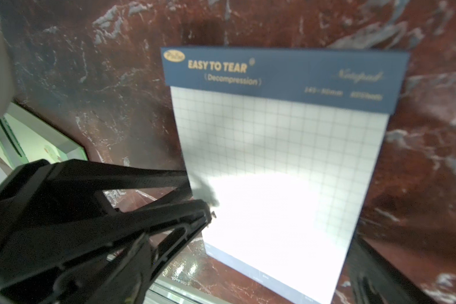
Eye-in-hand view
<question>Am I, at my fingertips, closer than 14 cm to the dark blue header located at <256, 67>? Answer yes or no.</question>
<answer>Yes</answer>
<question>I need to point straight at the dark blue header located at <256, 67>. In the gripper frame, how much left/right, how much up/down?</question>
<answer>Right 0.3 cm / up 7.5 cm</answer>
